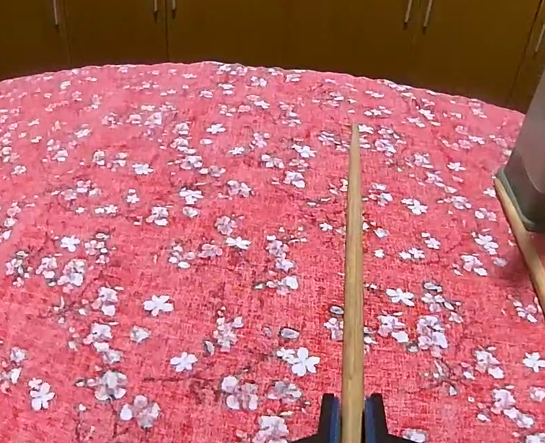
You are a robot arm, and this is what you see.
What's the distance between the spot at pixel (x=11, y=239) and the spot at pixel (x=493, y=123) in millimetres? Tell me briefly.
The distance is about 318 mm.
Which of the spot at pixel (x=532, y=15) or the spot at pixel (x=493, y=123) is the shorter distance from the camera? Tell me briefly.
The spot at pixel (x=493, y=123) is nearer.
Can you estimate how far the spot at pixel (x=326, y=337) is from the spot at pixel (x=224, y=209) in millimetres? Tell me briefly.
approx 80 mm
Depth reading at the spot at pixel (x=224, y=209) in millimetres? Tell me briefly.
About 193 mm from the camera.
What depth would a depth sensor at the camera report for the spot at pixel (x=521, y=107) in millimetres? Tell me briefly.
Looks like 1241 mm.
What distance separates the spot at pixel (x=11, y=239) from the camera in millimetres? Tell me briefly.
Depth: 179 mm.
